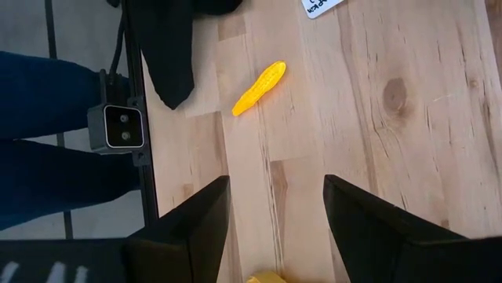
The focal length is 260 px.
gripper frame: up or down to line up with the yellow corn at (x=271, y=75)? Up.
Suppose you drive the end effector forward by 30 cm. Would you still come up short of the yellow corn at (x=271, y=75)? No.
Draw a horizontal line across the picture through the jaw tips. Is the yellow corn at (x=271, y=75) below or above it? Above.
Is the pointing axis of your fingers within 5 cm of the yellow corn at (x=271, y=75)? Yes.
